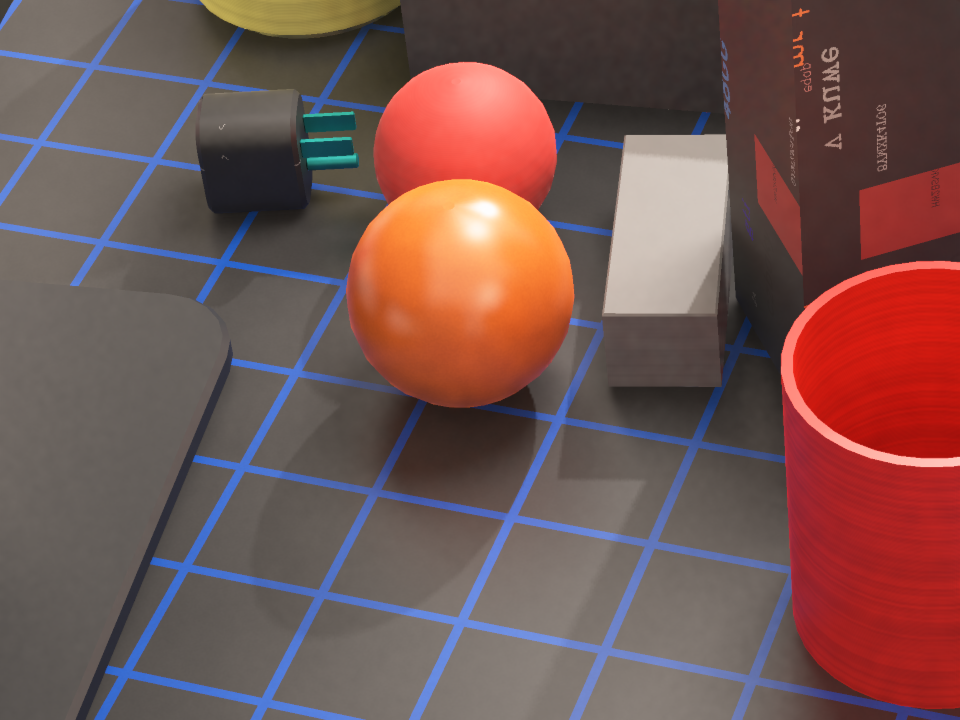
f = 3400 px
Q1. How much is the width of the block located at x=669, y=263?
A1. Around 3.8 cm across.

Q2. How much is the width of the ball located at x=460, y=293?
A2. Around 6.6 cm across.

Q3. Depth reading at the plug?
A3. It's roughly 106.1 cm from the lens.

